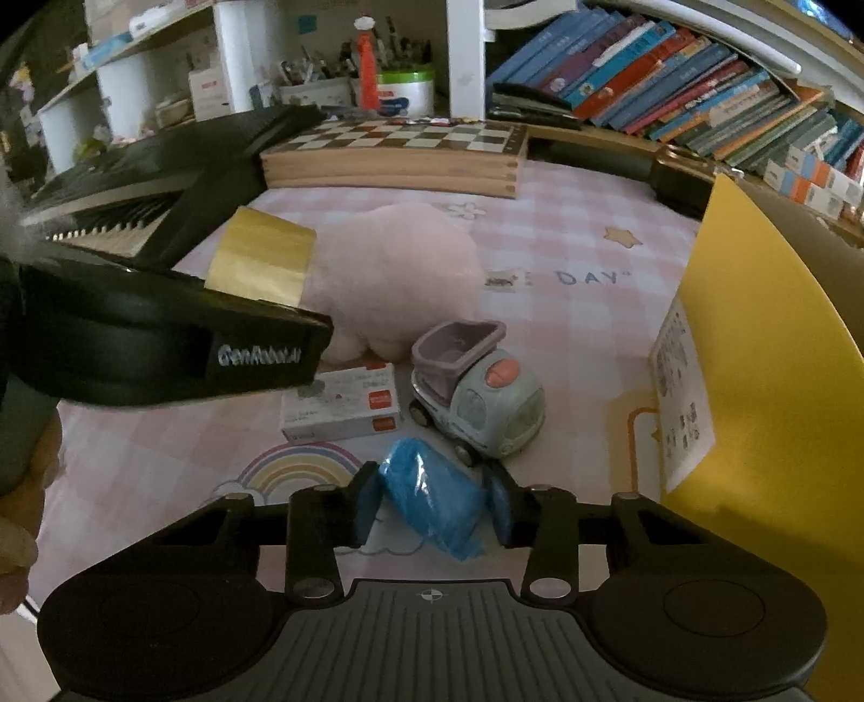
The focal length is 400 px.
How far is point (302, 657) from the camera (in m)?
0.038
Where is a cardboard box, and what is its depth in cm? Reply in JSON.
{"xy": [756, 335], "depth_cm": 10.0}
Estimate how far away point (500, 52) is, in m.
0.425
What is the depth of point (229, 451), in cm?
17.9
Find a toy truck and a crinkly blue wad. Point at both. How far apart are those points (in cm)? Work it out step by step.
Toy truck: at (476, 393), depth ≈ 15.3 cm
Crinkly blue wad: at (432, 499), depth ≈ 12.4 cm
Difference across the image ≈ 3.6 cm
Depth difference = 15.3 − 12.4 = 2.9 cm
Total distance = √(difference across the image² + depth difference²) = √(3.6² + 2.9²) = 4.6 cm
